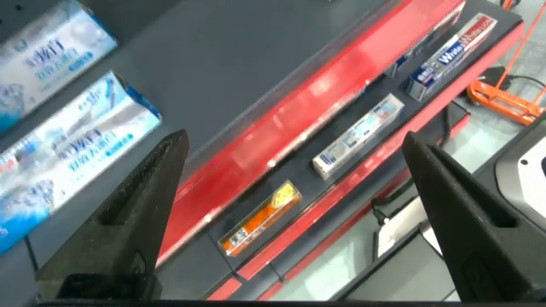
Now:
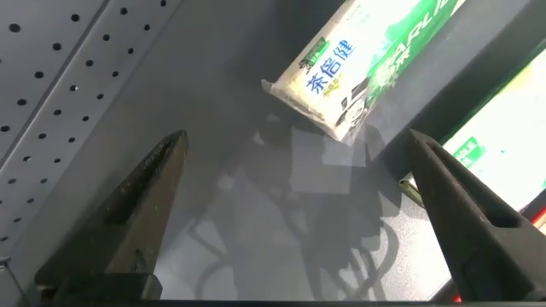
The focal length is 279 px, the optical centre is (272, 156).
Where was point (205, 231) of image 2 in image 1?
[170, 23]
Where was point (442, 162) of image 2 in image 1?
on the gripper
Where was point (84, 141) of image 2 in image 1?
out of view
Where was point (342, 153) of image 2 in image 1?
out of view
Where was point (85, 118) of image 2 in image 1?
out of view
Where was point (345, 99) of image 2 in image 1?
out of view
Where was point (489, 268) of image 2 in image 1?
on the gripper
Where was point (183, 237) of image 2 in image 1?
[151, 28]
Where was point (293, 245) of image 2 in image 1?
[237, 24]
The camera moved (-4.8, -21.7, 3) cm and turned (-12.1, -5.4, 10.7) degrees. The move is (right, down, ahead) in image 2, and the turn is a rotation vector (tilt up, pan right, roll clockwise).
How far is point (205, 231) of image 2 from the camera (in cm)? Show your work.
Match in image 1: (170, 23)
Lens distortion: small
Corrected for the turn = (170, 23) rotated by (12.1, 5.4, -10.7) degrees = (158, -29)
Shift in y = -29 − 231 = -260 px
Pixels from centre = -29 − 156 = -185 px
Depth = (focal length × move down − pixels from centre × move ahead) ÷ shift = (279 × (-21.7) − (-185) × 3) ÷ (-260) = (-6054.3 − (-555)) ÷ (-260) = -5499.3 ÷ (-260) = 21.2 cm
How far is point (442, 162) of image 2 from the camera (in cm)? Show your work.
Match in image 1: it moves with the camera, so can't triangulate
Estimated depth ≈ 10.2 cm
